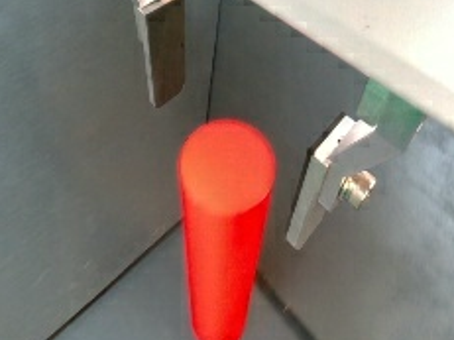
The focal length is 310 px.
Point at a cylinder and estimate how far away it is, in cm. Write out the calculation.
Position in the image: (225, 168)
Opposite edges: (185, 235), (262, 235)
Size in the image = 262 − 185 = 77 px
True size ≈ 4.2 cm
Depth = focal length × true size / size in the image = 310 × 4.2 / 77 = 16.9 cm
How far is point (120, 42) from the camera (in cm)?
27.8
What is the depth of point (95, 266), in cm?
27.8
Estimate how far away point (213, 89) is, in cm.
32.3
